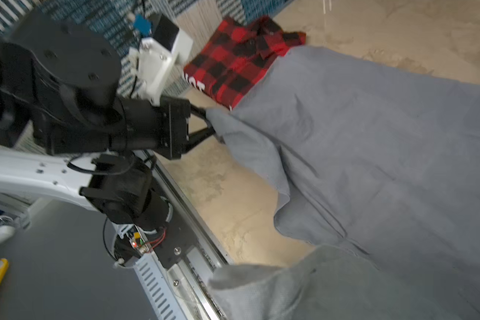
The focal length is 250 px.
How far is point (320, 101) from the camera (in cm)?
49.4
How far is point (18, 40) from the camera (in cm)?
16.7
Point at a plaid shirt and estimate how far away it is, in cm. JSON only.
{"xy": [232, 63], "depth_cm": 55.3}
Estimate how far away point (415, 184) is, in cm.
36.7
